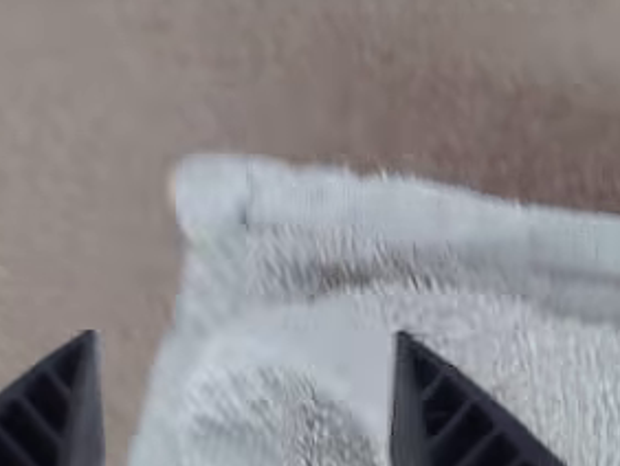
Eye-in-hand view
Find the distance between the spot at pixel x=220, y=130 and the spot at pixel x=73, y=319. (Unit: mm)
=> 46 millimeters
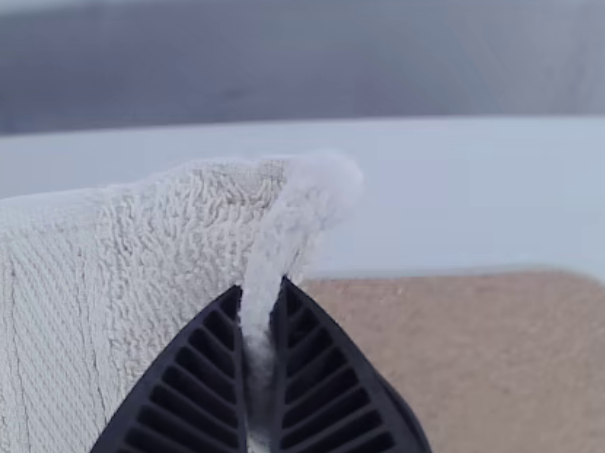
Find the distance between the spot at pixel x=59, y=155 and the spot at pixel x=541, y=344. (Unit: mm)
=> 172 millimeters
